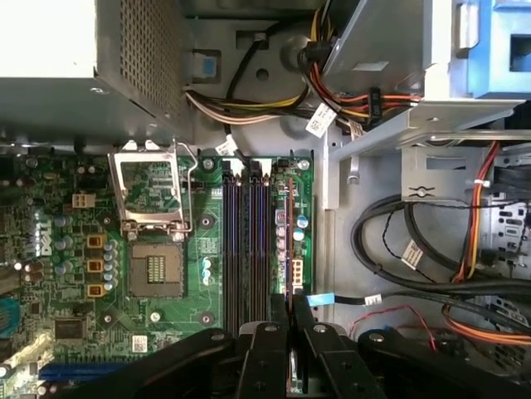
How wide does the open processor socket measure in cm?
3.9
